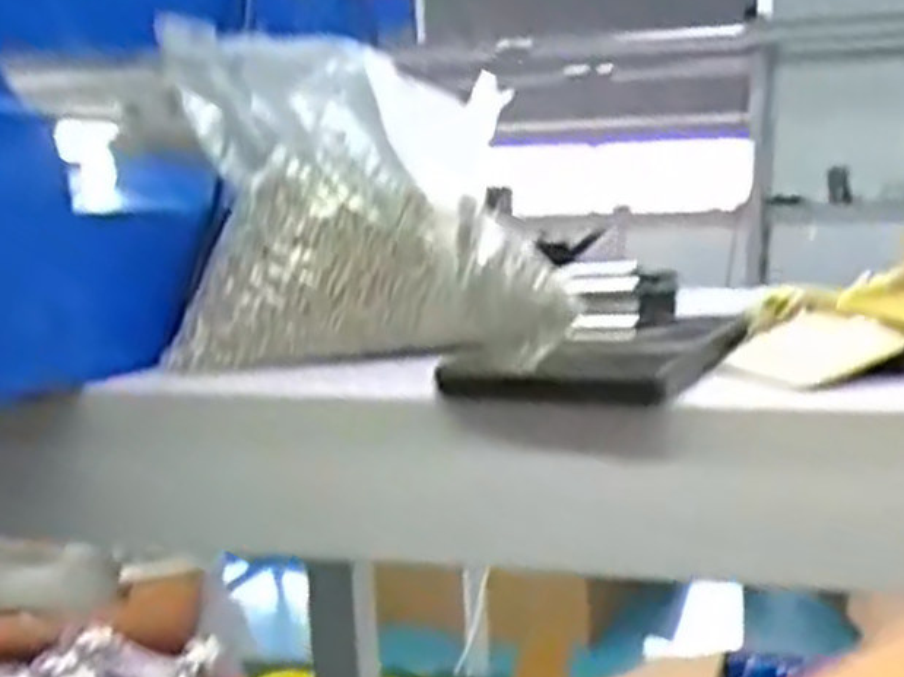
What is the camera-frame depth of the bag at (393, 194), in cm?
49.2
